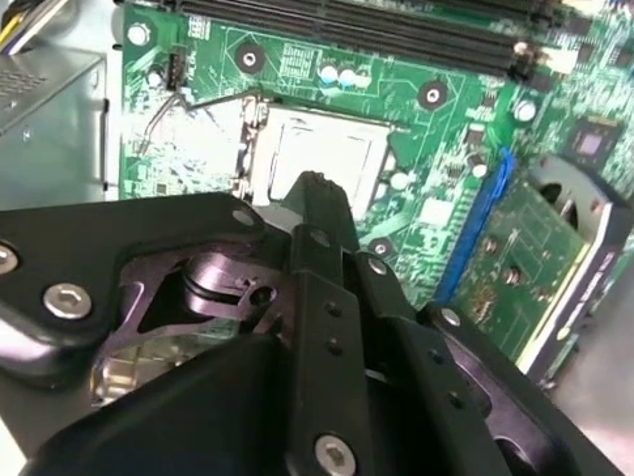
### How far into the scene is point (186, 326), counting from the camera? Give it in centimeters. Roughly is fine. Leave out the unit.
11

### I want the one farther from the camera, point (169, 126) or point (391, 390).
point (169, 126)

### What depth would a depth sensor at the camera report for point (54, 234)? Give it in centimeters. Roughly is fine. Leave out the unit.
8

### For this image, determine the depth of point (501, 179). Give it in centimeters. Roughly is fine. Leave out the unit.
22

